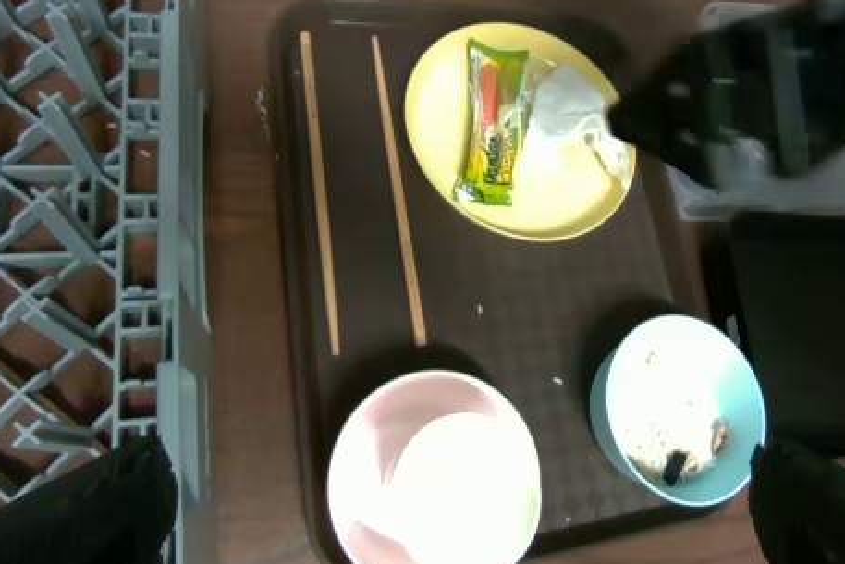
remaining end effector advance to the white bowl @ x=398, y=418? around 20 cm
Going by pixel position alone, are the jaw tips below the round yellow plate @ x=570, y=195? yes
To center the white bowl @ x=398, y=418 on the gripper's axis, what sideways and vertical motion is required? left by 3 cm, then down by 16 cm
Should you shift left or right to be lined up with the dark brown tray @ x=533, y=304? right
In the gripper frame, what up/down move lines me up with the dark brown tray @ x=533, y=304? down by 14 cm
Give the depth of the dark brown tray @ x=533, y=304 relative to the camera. around 43 cm
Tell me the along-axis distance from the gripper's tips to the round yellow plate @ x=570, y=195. around 36 cm
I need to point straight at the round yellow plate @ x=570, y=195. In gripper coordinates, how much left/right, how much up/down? right by 9 cm, then down by 9 cm
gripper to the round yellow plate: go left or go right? right
